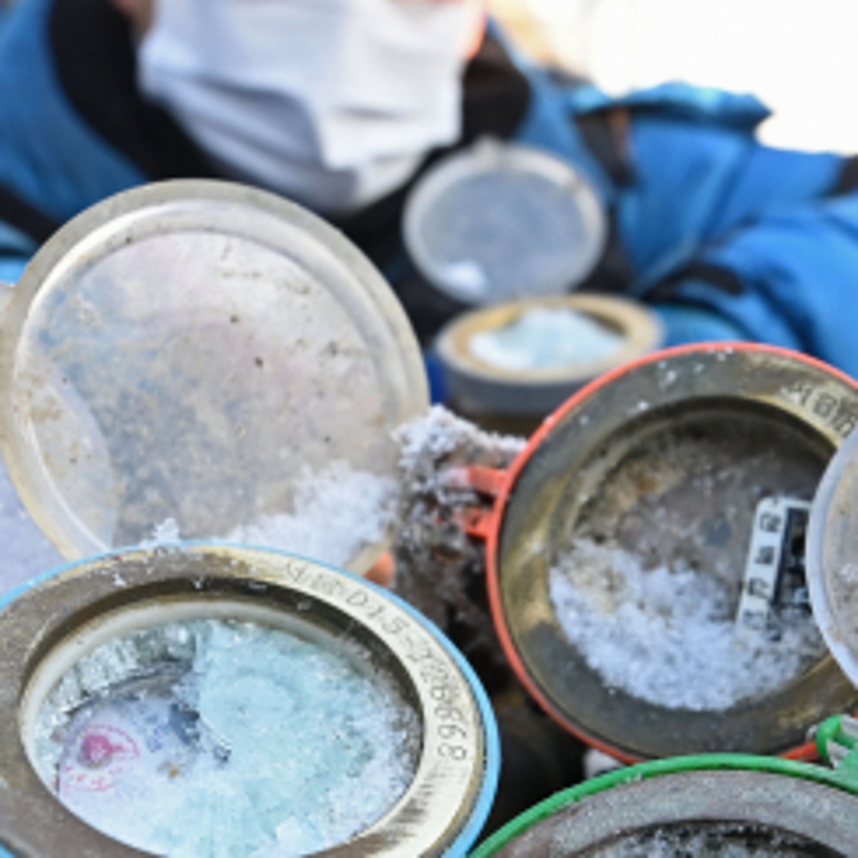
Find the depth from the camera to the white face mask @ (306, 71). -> Around 504 mm.
